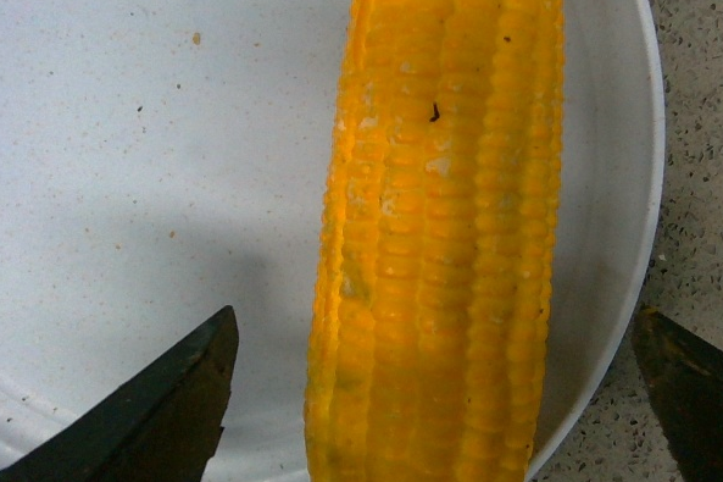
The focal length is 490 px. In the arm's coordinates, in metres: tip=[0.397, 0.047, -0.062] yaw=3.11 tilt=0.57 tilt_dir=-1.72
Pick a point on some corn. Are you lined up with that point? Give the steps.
Corn: pixel (432, 295)
Going straight down, the gripper lands at: (423, 318)
Error right in the image ≈ -0.002 m
Error up in the image ≈ 0.007 m
Image right, in the arm's axes = (cos(yaw), sin(yaw)) = (cos(3.11), sin(3.11)) = (-1.000, 0.032)
Image up, in the arm's axes = (-sin(yaw), cos(yaw)) = (-0.032, -1.000)
Move = error right × image right + error up × image up = -0.002 × (-1.000, 0.032) + 0.007 × (-0.032, -1.000) = (0.002, -0.007) m
New position = tip + move = (0.397, 0.047) + (0.002, -0.007) = (0.399, 0.040) m
Length of the move = √(0.002² + (-0.007)²) = 0.007 m
Lined up (within 0.02 m)? 0.007 < 0.02, so yes
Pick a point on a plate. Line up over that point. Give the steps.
Plate: pixel (170, 44)
Going straight down, the gripper lands at: (423, 318)
Error right in the image ≈ -0.063 m
Error up in the image ≈ 0.065 m
Image right, in the arm's axes = (cos(yaw), sin(yaw)) = (cos(3.11), sin(3.11)) = (-1.000, 0.032)
Image up, in the arm's axes = (-sin(yaw), cos(yaw)) = (-0.032, -1.000)
Move = error right × image right + error up × image up = -0.063 × (-1.000, 0.032) + 0.065 × (-0.032, -1.000) = (0.061, -0.067) m
New position = tip + move = (0.397, 0.047) + (0.061, -0.067) = (0.458, -0.020) m
Length of the move = √(0.061² + (-0.067)²) = 0.091 m
Lined up to begin with (within 0.02 m)? 0.091 ≥ 0.02, so no
